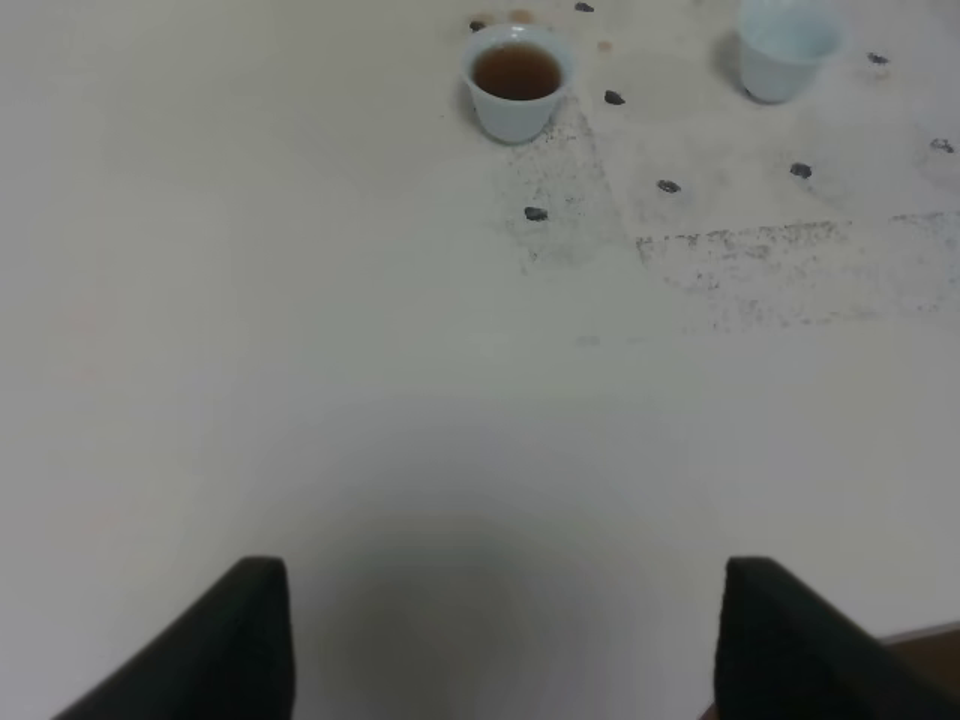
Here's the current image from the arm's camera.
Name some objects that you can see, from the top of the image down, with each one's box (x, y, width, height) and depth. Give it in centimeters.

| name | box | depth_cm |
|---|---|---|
| white cup | [738, 0, 104, 104] | 47.9 |
| white cup | [462, 24, 112, 120] | 44.4 |

